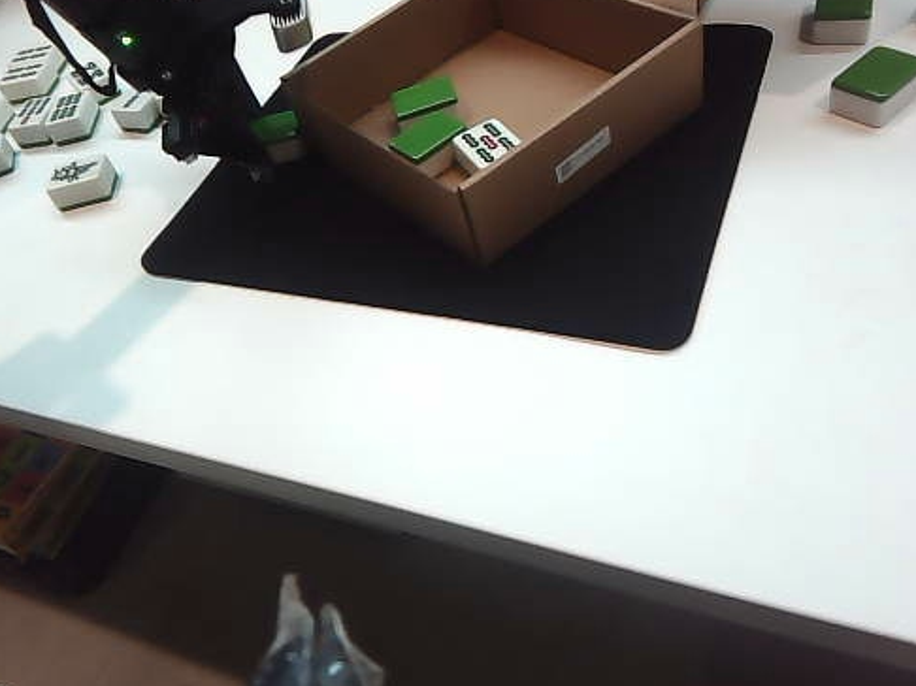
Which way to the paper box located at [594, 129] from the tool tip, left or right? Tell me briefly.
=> The answer is right.
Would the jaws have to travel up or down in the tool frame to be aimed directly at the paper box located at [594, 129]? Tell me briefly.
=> The gripper should go down.
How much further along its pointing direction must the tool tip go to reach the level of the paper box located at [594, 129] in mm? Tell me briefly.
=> The paper box located at [594, 129]: 406 mm.
